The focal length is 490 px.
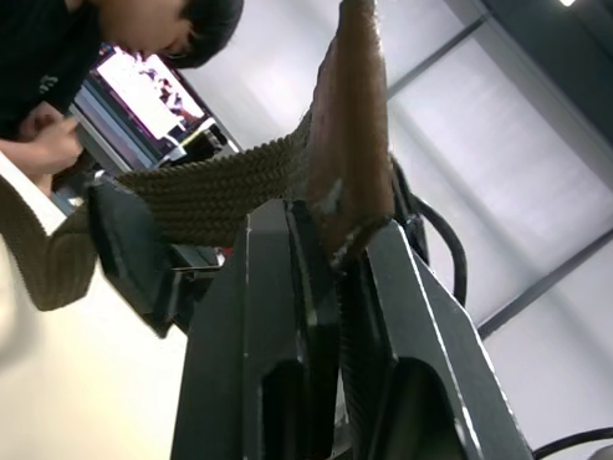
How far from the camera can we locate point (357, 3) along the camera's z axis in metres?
0.067

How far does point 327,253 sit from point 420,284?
1.4 cm

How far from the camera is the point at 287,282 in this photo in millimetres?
64

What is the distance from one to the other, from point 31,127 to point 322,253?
91.7cm

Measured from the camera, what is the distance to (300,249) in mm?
69

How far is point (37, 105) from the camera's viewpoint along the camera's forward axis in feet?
2.686

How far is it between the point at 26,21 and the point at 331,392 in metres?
0.835

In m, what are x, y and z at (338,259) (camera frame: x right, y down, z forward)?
(0.004, 0.004, 0.066)

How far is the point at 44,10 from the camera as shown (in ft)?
2.318

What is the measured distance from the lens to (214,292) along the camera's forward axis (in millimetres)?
67

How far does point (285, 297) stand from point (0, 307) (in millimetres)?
305

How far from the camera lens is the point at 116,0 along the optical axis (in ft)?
2.484

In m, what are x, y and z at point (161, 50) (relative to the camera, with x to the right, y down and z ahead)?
(-0.258, -0.318, 0.837)

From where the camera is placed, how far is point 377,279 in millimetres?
67

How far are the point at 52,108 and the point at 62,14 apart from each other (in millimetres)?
173

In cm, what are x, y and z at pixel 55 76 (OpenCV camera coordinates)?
(-43.3, -26.5, 80.2)

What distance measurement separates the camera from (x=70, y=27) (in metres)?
0.771
